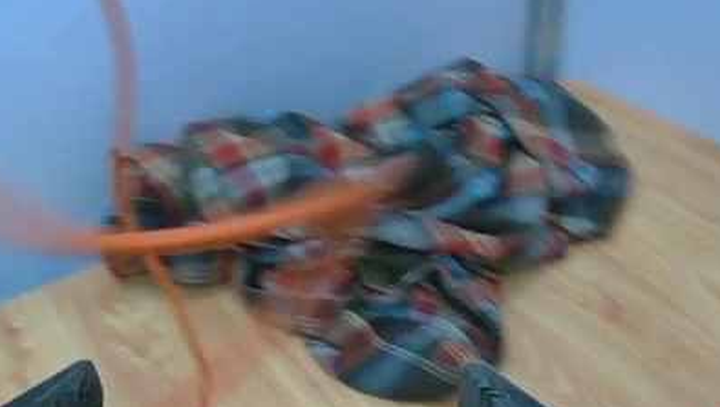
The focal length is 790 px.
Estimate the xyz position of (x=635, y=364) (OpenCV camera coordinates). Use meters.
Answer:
(0.183, 0.108, 0.526)

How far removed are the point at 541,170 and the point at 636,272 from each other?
10.5cm

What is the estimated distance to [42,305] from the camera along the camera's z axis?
1.989 feet

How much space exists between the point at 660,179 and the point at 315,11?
13.17 inches

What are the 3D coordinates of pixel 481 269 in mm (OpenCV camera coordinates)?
(86, 48, 563)

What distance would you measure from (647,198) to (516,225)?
0.164 meters

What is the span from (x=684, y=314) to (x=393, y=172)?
0.230m

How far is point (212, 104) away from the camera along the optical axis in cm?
69.3

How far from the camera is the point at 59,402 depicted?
118mm

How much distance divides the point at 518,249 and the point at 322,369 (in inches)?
6.62

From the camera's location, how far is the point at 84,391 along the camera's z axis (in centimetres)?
13.4

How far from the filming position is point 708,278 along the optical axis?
592 millimetres

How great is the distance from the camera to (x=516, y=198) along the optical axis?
594 mm

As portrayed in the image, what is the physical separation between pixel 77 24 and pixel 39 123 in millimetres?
83

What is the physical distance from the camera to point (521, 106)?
0.678 meters

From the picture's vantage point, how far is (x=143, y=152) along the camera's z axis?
23.47 inches

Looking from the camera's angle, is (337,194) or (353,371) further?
(337,194)

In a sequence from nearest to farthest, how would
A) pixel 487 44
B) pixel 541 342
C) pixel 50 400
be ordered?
pixel 50 400, pixel 541 342, pixel 487 44

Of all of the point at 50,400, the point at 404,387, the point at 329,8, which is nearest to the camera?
the point at 50,400

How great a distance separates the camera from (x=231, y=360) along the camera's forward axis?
1.793ft

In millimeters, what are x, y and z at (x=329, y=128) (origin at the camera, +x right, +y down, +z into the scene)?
(-25, -59, 648)

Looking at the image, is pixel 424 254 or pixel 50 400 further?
pixel 424 254

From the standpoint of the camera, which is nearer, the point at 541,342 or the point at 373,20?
the point at 541,342
